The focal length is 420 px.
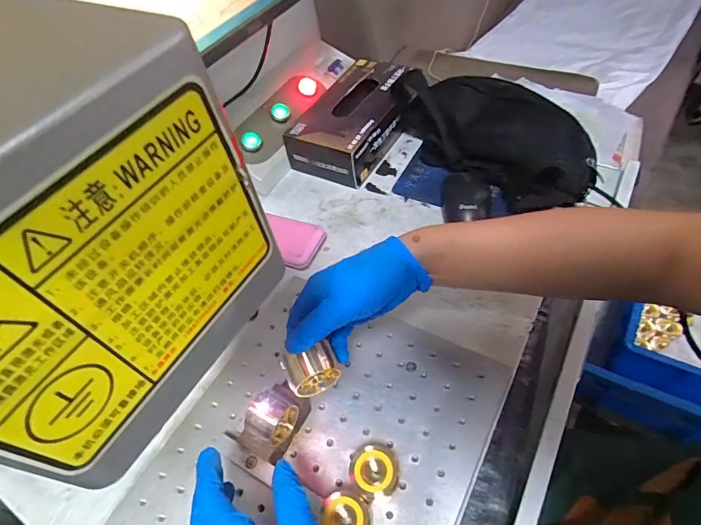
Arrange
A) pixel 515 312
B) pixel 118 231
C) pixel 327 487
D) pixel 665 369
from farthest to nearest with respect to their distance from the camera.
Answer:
pixel 665 369
pixel 515 312
pixel 327 487
pixel 118 231

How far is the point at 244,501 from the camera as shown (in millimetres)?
373

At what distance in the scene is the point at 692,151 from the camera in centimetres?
151.0

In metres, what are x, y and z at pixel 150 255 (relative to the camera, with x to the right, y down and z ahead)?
(-0.051, -0.002, 0.108)

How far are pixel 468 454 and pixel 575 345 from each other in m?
0.187

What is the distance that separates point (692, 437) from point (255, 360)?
62.9 cm

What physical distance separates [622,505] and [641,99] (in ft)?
3.638

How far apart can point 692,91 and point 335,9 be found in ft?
4.317

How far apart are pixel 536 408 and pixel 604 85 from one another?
1032 millimetres

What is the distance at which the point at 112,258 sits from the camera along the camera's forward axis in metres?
0.100

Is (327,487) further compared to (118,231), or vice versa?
(327,487)

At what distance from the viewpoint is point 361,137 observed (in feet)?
1.902

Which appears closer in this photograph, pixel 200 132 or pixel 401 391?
pixel 200 132

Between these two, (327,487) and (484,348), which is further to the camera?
(484,348)

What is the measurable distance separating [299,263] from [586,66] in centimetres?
118.2

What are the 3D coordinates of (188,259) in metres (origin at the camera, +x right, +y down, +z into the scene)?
(-0.046, -0.001, 0.121)

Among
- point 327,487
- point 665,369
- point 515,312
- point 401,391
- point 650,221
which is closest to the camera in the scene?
point 650,221

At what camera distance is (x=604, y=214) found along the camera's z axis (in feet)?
1.098

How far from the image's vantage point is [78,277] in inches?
3.69

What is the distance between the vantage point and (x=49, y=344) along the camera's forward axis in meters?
0.093

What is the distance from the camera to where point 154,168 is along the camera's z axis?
0.101 meters

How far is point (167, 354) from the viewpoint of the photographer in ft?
0.416

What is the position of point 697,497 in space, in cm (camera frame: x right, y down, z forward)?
(32.1, 21.7, 39.0)
